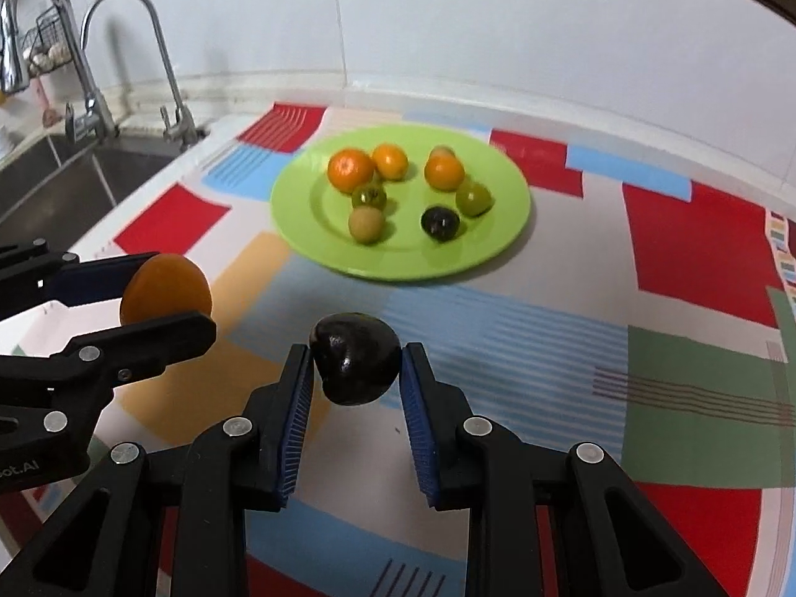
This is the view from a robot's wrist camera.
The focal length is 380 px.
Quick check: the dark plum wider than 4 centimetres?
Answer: No
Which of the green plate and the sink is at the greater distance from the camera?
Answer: The sink
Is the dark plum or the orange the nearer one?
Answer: The dark plum
